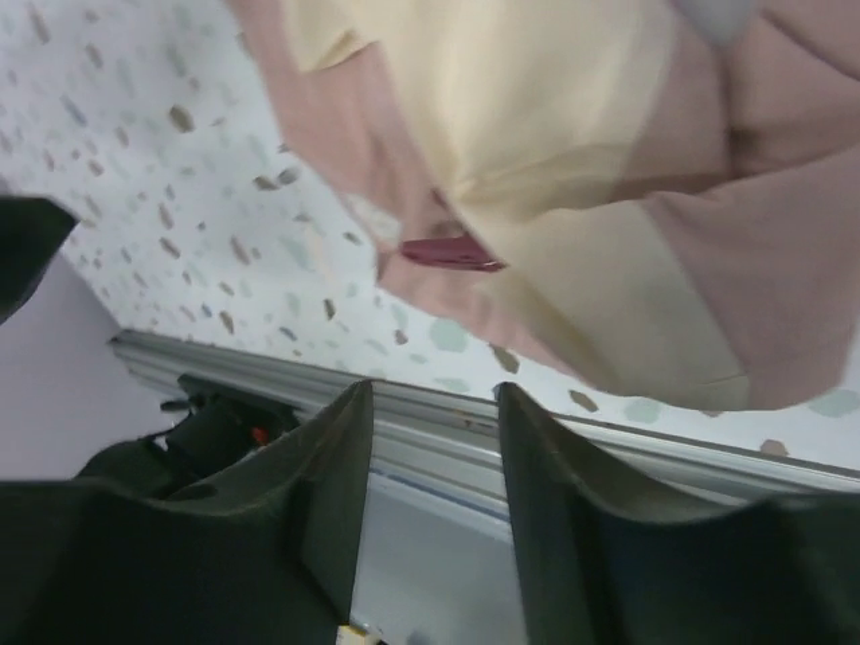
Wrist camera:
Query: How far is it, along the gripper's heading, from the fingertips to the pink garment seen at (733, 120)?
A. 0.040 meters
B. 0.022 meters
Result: A
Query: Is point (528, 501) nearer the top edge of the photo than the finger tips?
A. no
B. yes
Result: A
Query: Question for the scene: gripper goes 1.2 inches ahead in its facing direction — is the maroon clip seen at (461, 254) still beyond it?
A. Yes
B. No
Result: A
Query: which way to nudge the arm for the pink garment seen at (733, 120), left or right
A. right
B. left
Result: A
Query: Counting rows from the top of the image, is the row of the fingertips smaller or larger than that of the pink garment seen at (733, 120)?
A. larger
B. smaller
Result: A
